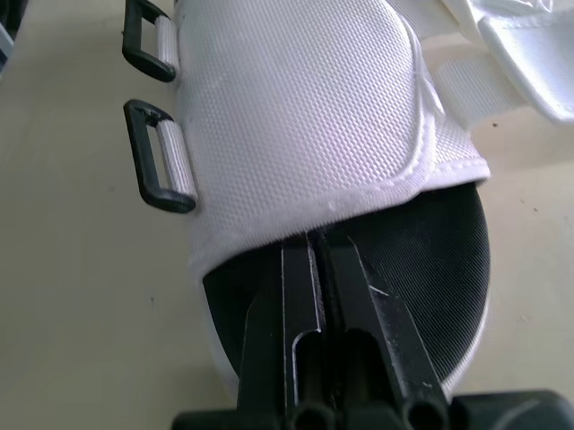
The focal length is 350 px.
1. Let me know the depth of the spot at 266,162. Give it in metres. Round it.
0.09 metres
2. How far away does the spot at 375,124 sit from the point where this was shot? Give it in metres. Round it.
0.09 metres
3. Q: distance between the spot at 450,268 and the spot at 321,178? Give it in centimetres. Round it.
4 centimetres
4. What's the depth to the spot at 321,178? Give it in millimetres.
83 millimetres
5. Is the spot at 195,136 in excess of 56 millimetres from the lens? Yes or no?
yes
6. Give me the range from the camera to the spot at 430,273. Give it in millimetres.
95 millimetres
